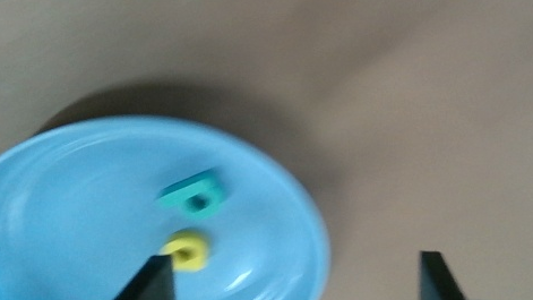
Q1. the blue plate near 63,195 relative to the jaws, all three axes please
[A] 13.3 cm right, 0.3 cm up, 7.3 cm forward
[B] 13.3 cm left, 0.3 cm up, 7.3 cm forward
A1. B

